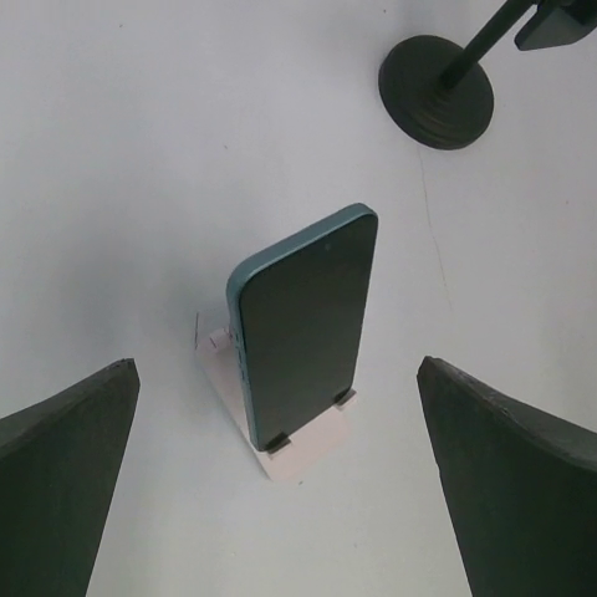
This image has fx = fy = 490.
1. If the image were flipped top to bottom before planning, on which side, right or left, would the round-based stand at pixel (445, 118) appear?
Right.
2. If an object sitting exactly at the photo's centre swapped places with the round-based stand at pixel (445, 118), which way would that object move, right or left?
Right.
